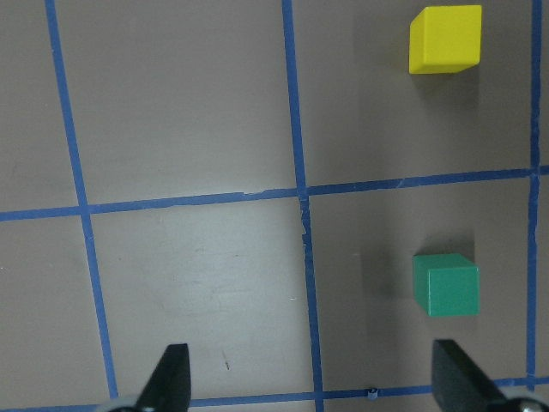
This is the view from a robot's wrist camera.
The forward offset of the yellow cube at 444,32 from the gripper's fingertips along the gripper's axis is 8.4 inches.
Lining the jaws up with the yellow cube at 444,32 requires a translation of 5.3 inches to the right and 7.4 inches up.
